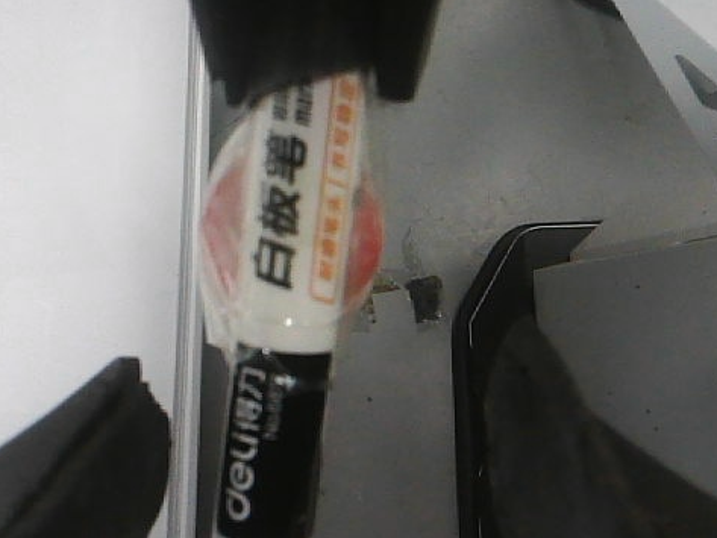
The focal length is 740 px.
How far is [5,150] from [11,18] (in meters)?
0.066

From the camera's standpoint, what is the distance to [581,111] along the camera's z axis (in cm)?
113.9

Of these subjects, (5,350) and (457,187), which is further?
(457,187)

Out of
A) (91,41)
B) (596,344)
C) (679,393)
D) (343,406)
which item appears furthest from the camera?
(343,406)

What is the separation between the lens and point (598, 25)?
116.8cm

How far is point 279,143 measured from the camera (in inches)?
3.88

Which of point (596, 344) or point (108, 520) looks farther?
point (596, 344)

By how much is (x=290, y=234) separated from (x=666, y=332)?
58.9 cm

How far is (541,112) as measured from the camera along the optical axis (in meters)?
1.141

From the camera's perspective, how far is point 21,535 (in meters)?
0.071

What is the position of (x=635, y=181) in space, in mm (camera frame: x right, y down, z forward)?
(406, -130, 1111)

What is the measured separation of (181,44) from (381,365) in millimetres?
706

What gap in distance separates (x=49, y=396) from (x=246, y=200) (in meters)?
0.279

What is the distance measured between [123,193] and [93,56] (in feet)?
0.239

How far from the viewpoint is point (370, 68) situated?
0.100 m

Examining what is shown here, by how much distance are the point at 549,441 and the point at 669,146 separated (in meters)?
1.131

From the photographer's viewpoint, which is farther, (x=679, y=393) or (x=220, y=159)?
(x=679, y=393)

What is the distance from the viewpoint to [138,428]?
103mm

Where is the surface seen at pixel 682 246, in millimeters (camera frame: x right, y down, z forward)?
(256, -18, 603)

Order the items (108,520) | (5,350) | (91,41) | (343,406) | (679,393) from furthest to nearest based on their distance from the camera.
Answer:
1. (343,406)
2. (679,393)
3. (91,41)
4. (5,350)
5. (108,520)

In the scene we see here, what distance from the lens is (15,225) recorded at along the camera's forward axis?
33.7 cm

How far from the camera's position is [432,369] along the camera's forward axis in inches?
42.04

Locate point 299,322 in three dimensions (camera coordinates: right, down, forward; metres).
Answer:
(-0.008, 0.007, 0.100)
